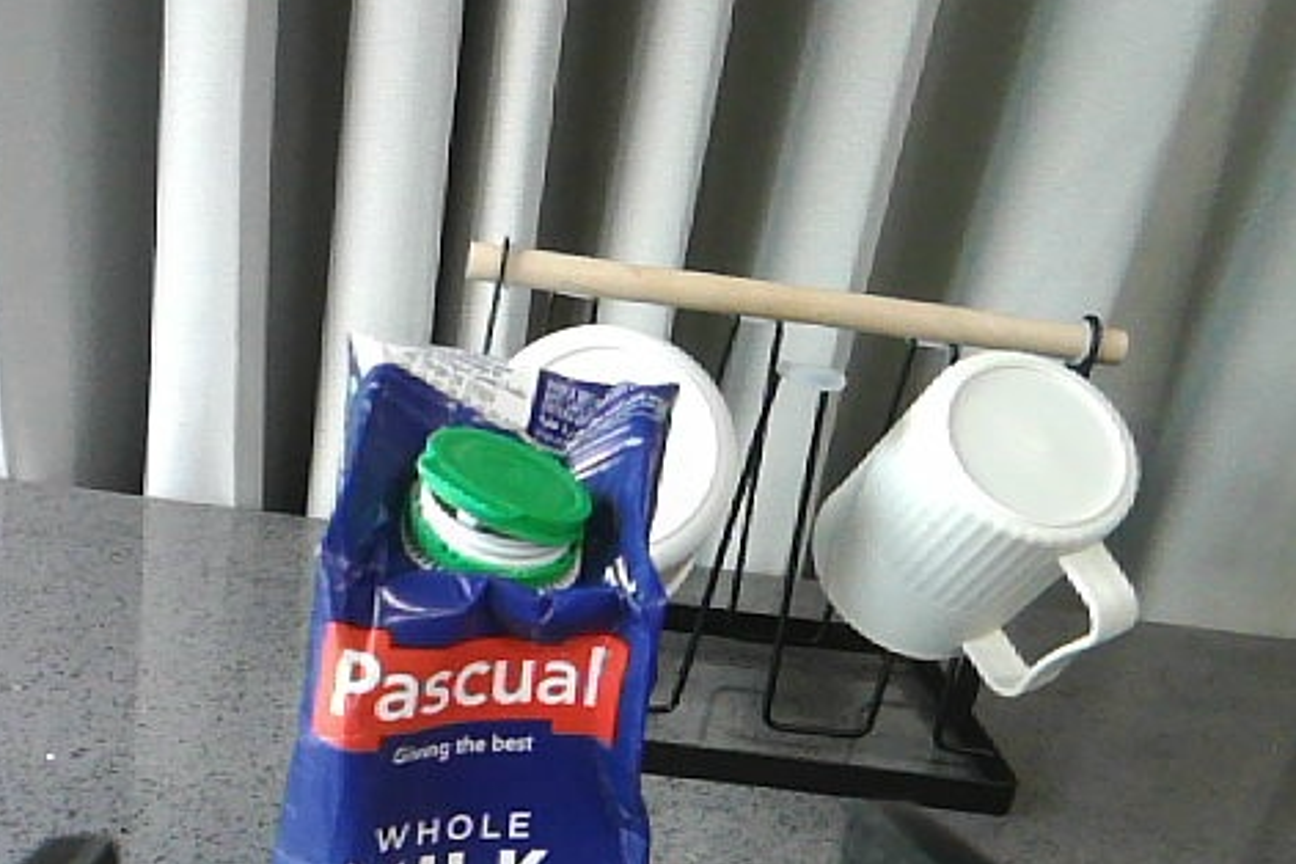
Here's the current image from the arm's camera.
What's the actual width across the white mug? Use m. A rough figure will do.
around 0.10 m
